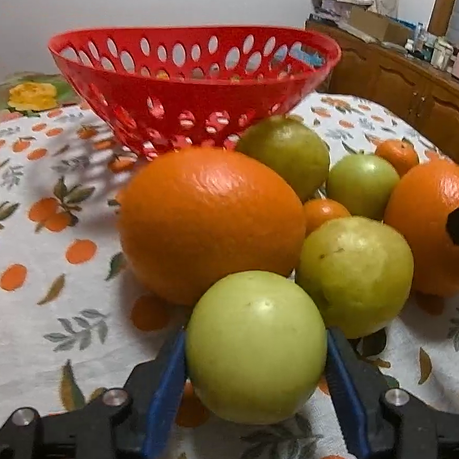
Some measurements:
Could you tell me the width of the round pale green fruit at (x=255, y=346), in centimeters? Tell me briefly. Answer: Around 4.6 cm, I'd say.
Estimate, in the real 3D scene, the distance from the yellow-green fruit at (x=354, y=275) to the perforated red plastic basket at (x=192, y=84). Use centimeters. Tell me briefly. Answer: Looks like 13.0 cm.
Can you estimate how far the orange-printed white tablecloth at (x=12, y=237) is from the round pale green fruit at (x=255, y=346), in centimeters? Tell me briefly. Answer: Best guess: 19.1 cm.
